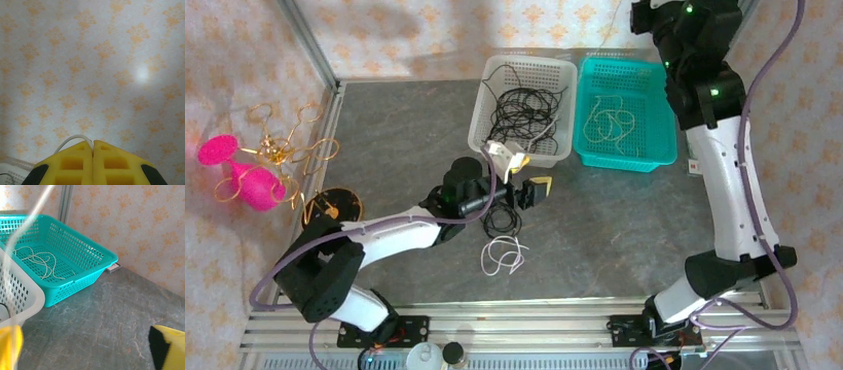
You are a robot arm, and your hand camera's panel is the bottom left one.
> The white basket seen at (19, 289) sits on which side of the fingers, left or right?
Going by the photo, left.
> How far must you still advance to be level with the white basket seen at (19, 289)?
16.6 cm or so.
